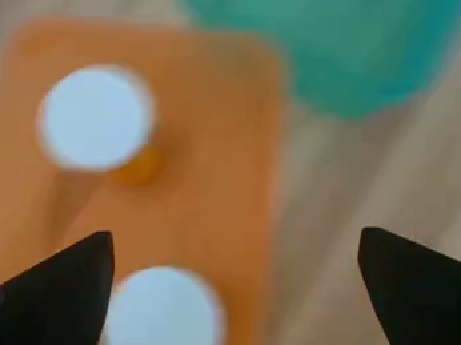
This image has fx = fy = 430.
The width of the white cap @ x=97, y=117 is 0.047 m.
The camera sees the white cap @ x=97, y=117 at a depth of 0.180 m.
